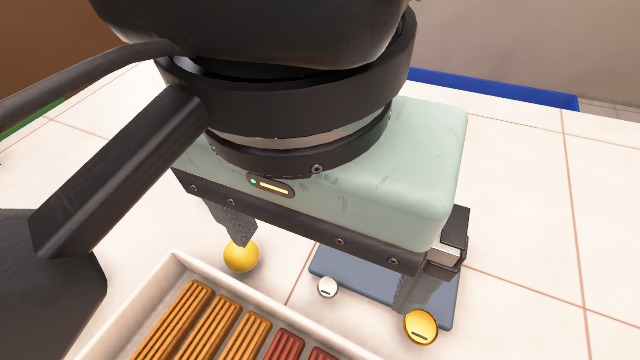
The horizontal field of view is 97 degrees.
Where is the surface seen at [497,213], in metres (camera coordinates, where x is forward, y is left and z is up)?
(0.512, -0.321, -0.060)

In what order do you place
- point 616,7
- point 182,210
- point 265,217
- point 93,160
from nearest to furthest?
point 93,160
point 265,217
point 182,210
point 616,7

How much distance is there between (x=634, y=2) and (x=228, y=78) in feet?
7.872

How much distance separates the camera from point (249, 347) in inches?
14.27

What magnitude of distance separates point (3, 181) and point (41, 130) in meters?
0.170

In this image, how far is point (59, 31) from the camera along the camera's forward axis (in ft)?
5.300

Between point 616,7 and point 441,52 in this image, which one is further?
point 441,52

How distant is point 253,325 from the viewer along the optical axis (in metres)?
0.385

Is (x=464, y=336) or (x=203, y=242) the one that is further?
(x=203, y=242)

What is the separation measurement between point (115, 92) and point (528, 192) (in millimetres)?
1067

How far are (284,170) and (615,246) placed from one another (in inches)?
25.01

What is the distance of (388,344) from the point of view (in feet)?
1.282

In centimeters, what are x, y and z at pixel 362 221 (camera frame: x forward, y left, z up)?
(9.0, -1.4, -1.3)

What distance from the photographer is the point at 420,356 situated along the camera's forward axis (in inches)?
14.97

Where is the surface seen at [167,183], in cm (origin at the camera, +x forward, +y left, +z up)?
(59.5, 32.0, -0.7)

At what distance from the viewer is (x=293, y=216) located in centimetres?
10.9

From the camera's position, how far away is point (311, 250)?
0.484m

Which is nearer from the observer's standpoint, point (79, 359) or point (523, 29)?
point (79, 359)

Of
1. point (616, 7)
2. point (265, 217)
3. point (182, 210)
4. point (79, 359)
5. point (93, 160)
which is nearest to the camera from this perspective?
point (93, 160)

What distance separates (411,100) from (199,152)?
7.7 cm

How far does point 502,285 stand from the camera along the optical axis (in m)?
0.433

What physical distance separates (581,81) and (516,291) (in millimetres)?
2168

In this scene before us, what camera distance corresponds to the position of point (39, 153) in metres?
0.673
